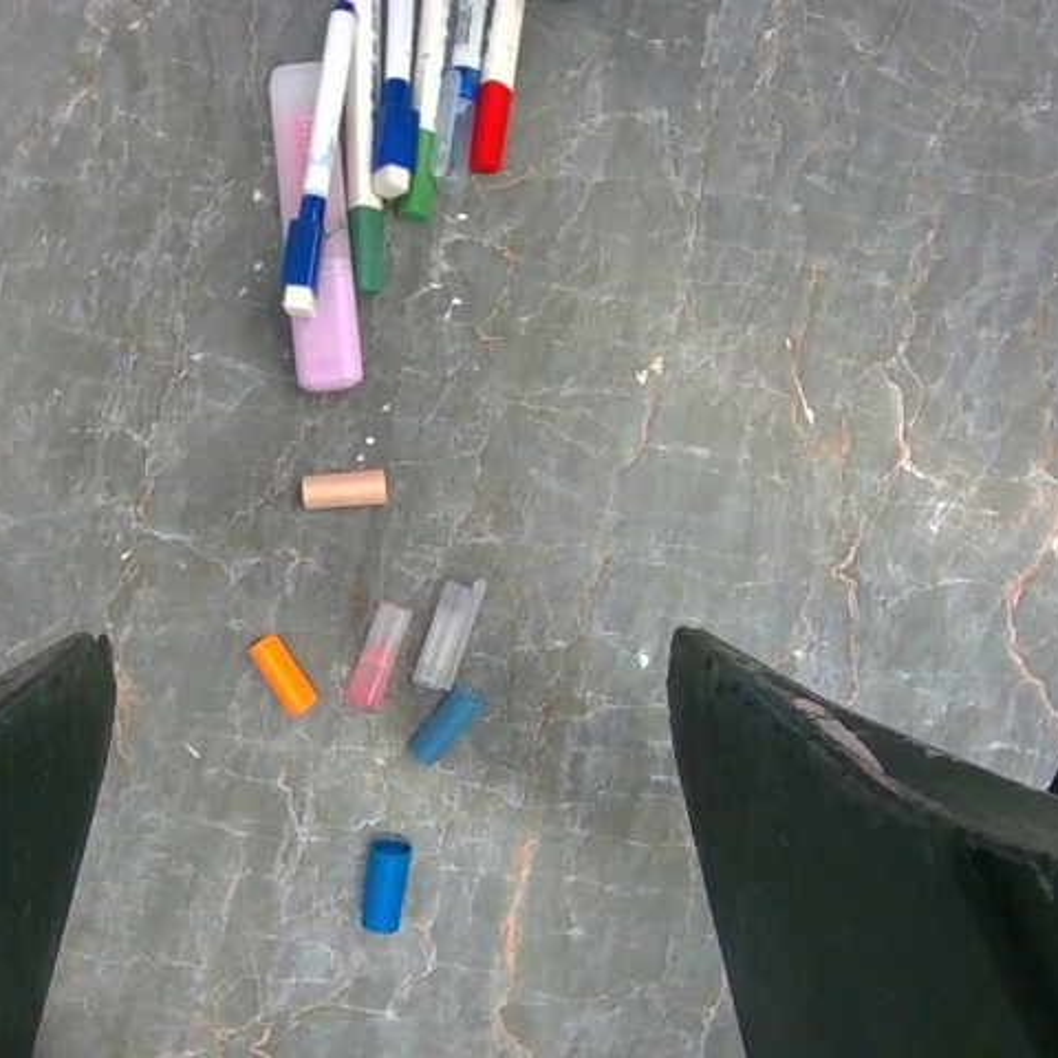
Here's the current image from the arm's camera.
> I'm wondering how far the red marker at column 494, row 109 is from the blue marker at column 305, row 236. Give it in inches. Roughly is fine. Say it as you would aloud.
three inches
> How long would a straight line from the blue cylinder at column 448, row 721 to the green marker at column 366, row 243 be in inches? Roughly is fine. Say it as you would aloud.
seven inches
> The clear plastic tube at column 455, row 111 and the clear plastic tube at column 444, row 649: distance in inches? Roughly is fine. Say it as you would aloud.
eight inches
